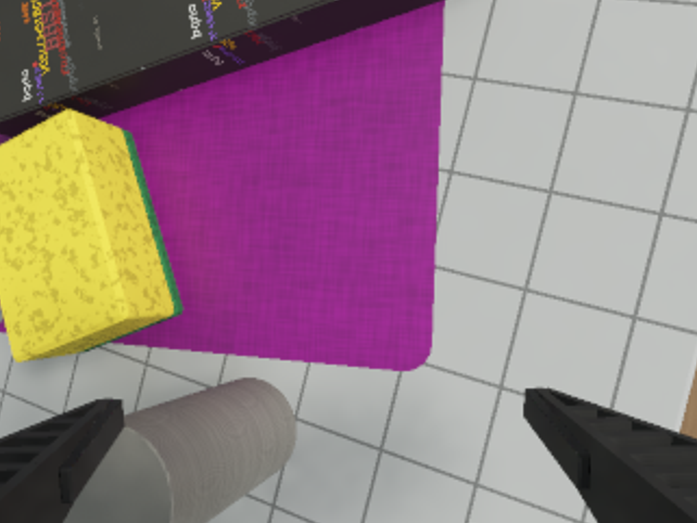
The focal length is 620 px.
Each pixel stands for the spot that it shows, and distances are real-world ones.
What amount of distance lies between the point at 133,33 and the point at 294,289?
0.119 meters

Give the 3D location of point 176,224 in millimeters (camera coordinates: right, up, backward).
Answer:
(-73, 16, -261)

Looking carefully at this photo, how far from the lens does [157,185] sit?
0.265 meters

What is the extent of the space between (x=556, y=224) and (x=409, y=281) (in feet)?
0.182

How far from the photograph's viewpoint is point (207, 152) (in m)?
0.258

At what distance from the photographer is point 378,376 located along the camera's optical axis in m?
0.234

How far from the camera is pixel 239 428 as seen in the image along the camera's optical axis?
0.202m

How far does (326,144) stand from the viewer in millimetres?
243

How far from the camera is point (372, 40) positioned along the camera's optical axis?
0.784 ft

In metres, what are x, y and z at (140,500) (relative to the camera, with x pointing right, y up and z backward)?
(-0.055, -0.062, -0.162)

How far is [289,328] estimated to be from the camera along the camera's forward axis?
24.5cm

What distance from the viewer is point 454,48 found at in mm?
230

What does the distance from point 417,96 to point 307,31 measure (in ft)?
0.162
